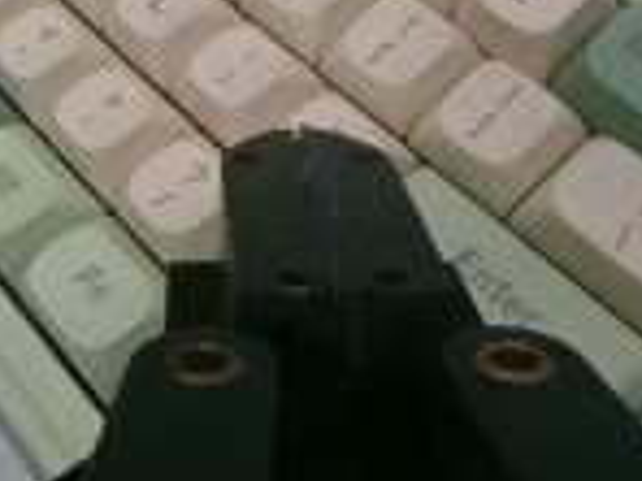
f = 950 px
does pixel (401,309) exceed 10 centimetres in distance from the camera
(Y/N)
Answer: N.
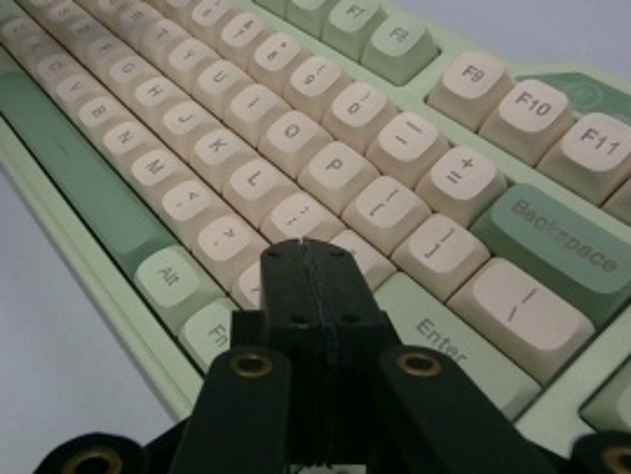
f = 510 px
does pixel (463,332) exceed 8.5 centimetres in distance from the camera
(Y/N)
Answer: Y.
